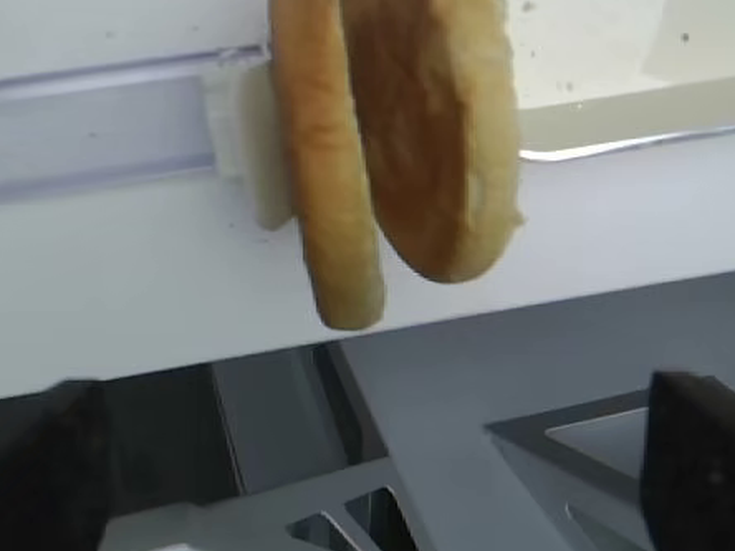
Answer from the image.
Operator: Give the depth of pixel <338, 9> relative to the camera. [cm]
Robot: 15.7
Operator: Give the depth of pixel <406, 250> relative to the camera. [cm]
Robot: 21.6
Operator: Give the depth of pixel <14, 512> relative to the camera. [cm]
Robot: 9.3
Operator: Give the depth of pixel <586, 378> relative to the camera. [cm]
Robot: 55.1
